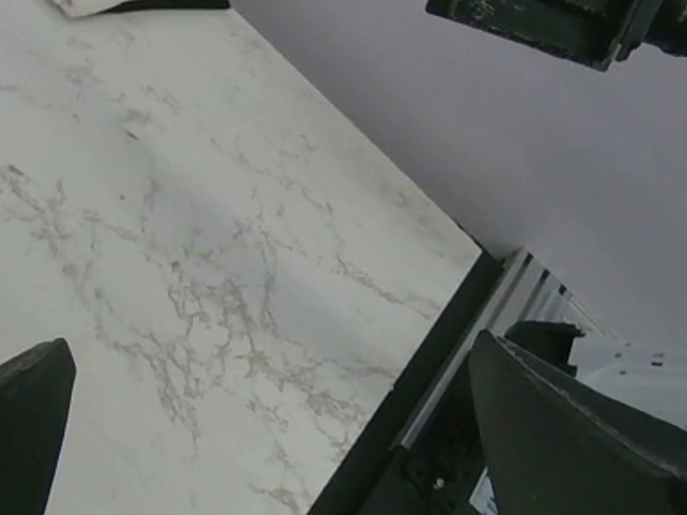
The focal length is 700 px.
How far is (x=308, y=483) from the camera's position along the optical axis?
589mm

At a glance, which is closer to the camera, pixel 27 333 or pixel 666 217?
pixel 27 333

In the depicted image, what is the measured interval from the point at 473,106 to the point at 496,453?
78.5 centimetres

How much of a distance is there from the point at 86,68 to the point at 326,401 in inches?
16.15

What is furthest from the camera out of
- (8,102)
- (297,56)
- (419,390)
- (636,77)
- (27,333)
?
(297,56)

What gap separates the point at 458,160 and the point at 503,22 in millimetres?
565

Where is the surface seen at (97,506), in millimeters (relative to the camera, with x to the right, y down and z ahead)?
(-176, 179, 484)

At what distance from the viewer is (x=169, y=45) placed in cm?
77.8

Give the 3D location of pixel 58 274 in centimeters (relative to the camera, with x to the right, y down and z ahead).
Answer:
(-23.6, 1.4, 55.9)

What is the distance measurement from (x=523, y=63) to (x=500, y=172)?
142mm

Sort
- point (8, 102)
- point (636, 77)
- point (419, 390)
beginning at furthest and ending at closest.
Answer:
point (636, 77) → point (419, 390) → point (8, 102)

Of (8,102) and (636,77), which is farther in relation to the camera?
(636,77)

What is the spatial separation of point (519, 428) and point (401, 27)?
2.642 feet

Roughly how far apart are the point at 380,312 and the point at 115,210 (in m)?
0.289

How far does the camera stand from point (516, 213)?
3.040 ft

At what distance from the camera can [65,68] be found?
2.219 ft

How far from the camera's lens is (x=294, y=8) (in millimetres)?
917

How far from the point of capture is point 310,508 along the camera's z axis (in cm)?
57.9

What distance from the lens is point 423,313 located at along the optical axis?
775 millimetres

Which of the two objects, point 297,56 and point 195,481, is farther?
point 297,56

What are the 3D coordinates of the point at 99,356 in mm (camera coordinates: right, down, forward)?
(-195, 79, 543)

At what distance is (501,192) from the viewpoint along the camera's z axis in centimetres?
91.9

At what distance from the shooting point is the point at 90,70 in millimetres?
693
